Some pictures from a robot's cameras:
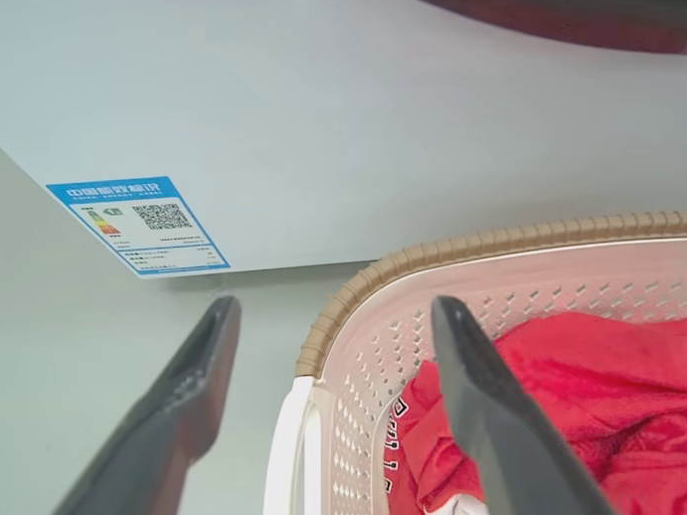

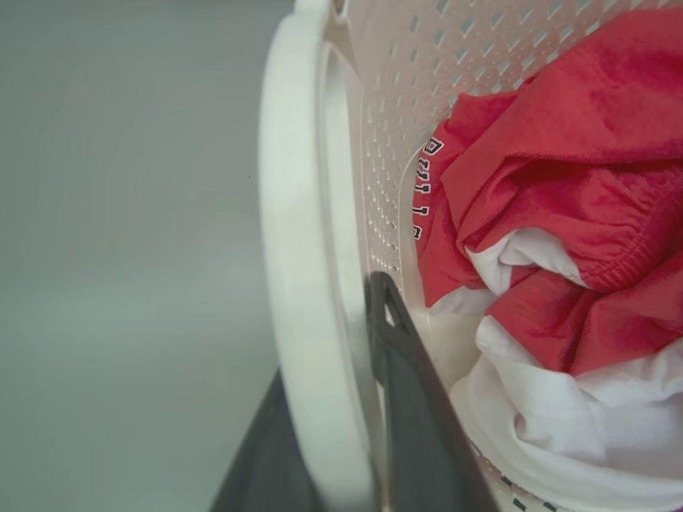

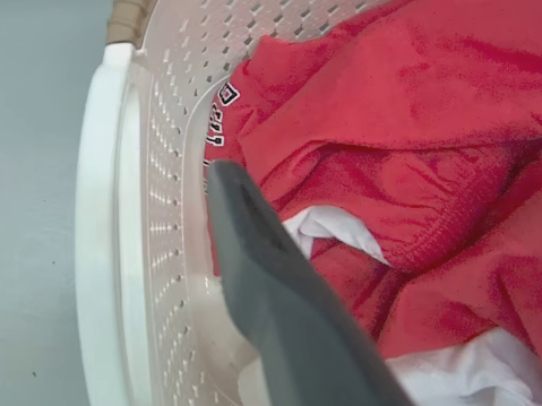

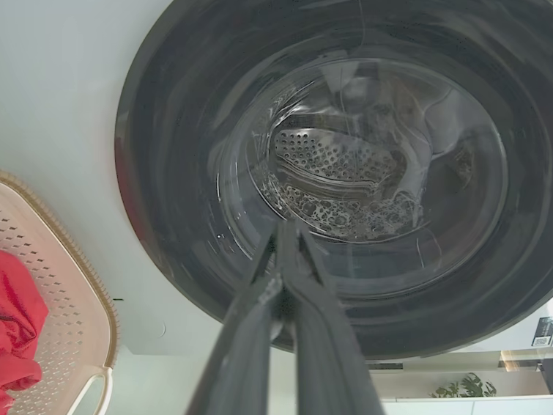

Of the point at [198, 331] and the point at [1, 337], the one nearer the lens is the point at [1, 337].
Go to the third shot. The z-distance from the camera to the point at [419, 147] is 22.2 centimetres.
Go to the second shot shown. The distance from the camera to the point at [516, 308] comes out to 14.9 centimetres.
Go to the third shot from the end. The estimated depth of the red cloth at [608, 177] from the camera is 13.6 centimetres.
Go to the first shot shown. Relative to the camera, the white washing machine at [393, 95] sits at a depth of 21.1 centimetres.
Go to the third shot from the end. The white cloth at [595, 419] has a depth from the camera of 12.8 centimetres.
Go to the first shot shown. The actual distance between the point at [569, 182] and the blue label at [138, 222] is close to 24.9 centimetres.
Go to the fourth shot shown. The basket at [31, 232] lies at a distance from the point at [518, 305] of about 53.8 centimetres.
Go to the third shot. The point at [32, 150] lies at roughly 28.6 centimetres from the camera.
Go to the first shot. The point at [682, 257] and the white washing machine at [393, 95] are 16.0 centimetres apart.
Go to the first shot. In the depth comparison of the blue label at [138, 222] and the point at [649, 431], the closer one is the point at [649, 431].
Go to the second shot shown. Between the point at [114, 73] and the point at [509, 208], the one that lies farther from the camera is the point at [114, 73].
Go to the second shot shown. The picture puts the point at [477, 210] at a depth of 15.3 centimetres.
